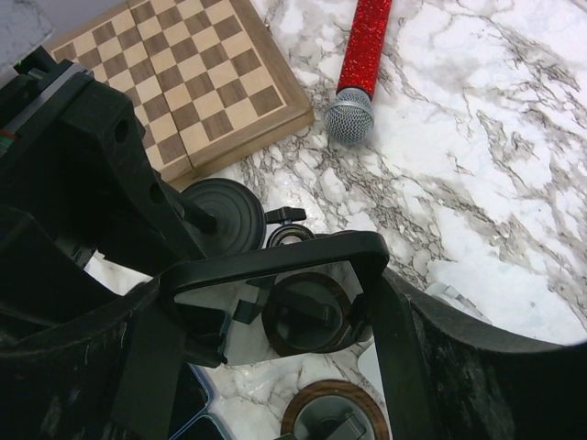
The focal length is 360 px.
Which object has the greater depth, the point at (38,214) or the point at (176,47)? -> The point at (176,47).
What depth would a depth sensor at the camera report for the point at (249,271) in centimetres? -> 10.0 cm.
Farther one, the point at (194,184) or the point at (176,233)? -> The point at (194,184).
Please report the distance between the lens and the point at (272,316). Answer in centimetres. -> 13.9 cm.
